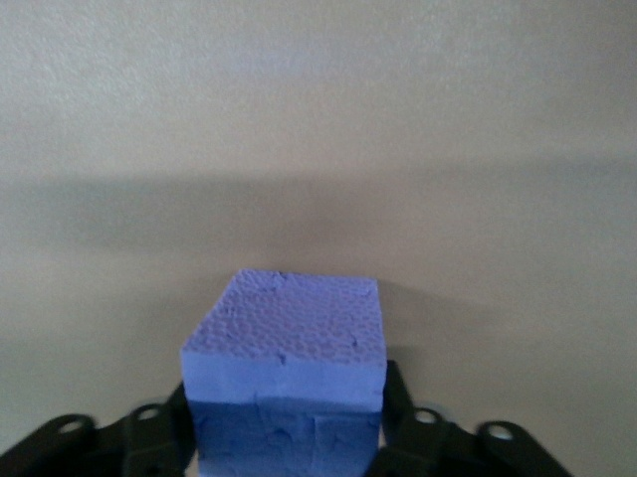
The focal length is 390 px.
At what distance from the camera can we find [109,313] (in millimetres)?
172

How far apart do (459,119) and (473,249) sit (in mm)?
50

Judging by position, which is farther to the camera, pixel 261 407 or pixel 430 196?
pixel 430 196

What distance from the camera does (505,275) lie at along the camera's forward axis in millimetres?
154

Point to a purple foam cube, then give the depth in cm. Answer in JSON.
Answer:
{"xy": [289, 397], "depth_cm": 11.1}

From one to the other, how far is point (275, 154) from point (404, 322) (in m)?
0.087

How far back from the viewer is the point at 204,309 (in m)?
0.168

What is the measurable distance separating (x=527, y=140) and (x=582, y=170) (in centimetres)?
2.4

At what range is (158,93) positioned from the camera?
0.142 m

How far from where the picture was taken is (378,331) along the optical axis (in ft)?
0.400

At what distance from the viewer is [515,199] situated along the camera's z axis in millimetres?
144

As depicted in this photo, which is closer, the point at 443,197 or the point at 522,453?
the point at 522,453

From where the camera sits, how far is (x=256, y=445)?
11.7 centimetres

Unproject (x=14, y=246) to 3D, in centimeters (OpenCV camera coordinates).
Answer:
(-13.3, 0.2, 16.5)

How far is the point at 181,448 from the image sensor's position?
0.111m

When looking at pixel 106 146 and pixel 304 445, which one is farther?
pixel 106 146

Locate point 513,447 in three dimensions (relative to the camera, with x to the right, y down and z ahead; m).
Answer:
(0.049, 0.052, 0.097)

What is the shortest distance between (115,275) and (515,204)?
0.166 meters
